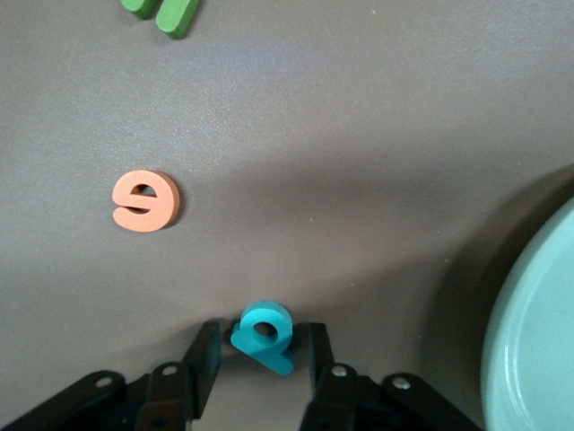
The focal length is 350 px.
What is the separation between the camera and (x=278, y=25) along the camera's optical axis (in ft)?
0.457

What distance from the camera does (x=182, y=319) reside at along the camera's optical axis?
0.157 meters

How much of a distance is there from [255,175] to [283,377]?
0.311 feet

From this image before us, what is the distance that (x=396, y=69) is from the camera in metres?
0.143

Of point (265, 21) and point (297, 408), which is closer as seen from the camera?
point (265, 21)

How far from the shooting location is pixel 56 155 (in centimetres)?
14.5

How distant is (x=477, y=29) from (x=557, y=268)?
10.6 cm

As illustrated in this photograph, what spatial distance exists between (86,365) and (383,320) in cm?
13.9

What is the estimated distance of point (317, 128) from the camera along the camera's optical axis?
0.146 metres

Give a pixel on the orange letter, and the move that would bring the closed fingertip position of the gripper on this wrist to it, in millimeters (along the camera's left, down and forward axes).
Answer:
(146, 202), offset (47, -66, -23)

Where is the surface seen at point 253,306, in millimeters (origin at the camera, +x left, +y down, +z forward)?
(16, 40, 153)

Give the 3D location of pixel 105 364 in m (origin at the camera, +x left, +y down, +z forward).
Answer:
(0.085, 0.068, 0.160)

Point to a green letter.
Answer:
[163,12]

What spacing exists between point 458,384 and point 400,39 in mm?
157

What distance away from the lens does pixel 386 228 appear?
152 mm

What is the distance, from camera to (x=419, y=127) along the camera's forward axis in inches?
5.75

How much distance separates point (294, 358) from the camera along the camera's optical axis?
0.529 ft
